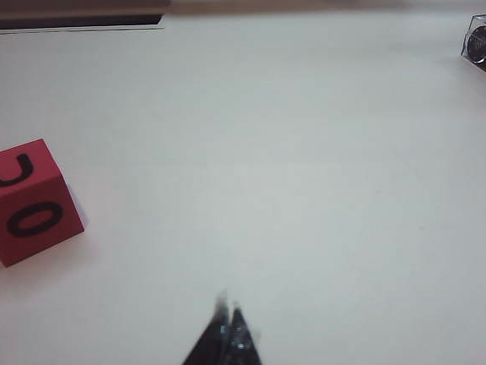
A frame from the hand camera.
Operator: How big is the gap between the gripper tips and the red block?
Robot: ~19.5 centimeters
